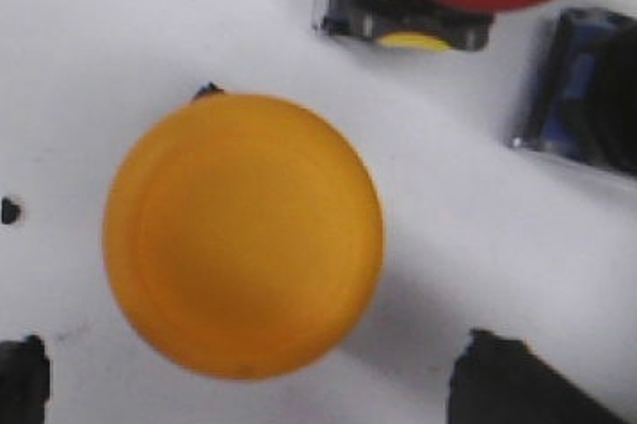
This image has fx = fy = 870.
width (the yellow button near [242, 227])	4 centimetres
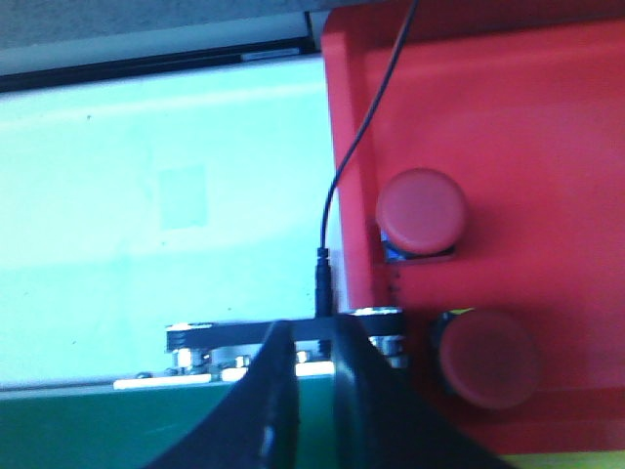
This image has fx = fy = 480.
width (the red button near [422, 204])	4 centimetres
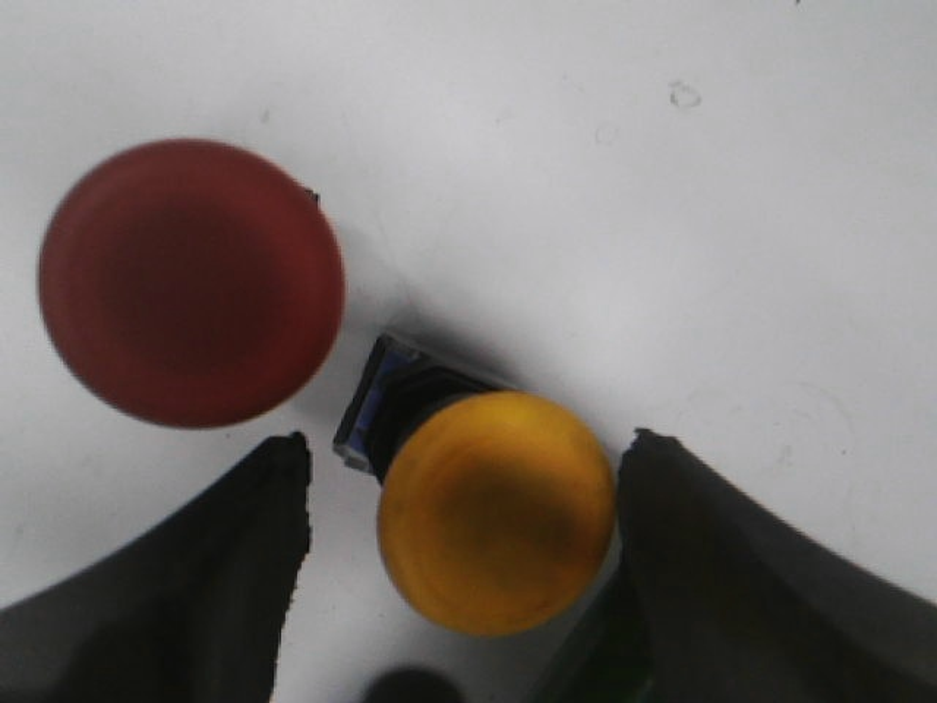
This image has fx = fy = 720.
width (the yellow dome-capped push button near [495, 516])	4 centimetres
